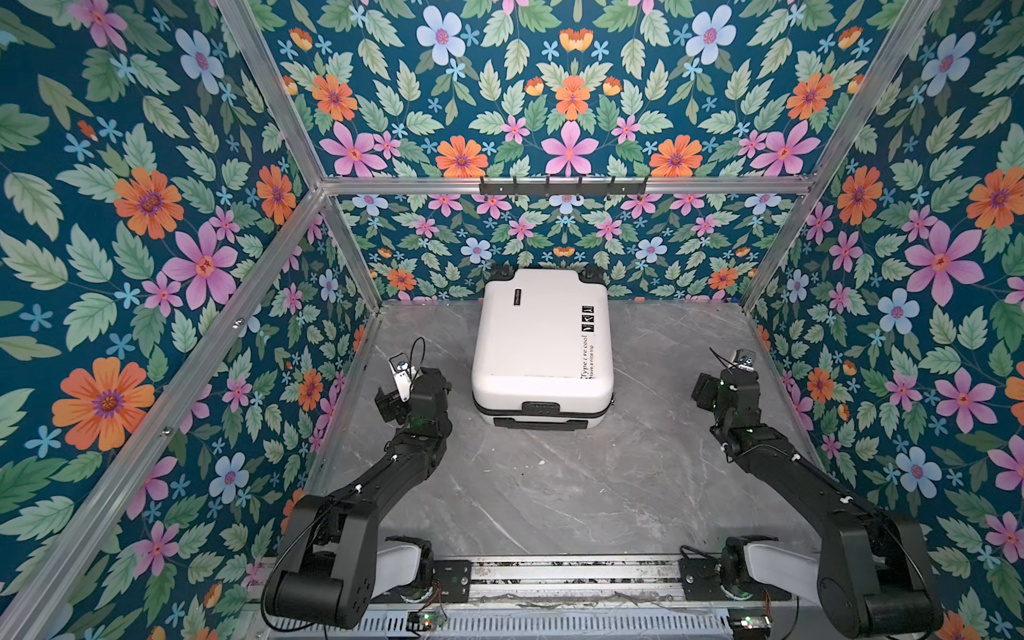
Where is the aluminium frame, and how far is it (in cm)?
(175, 390), 57.4 cm
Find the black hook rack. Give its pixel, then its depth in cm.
(514, 188), 93.3 cm
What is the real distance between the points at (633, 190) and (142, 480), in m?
1.014
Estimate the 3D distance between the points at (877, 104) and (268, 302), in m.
1.306
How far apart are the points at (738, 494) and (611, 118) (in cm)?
86.0
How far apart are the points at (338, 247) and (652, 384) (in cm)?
92.2
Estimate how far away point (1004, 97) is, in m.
0.576
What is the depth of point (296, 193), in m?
0.888
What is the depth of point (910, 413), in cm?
73.1
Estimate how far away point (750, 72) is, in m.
0.774
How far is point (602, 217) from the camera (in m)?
1.040
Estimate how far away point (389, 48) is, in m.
0.739
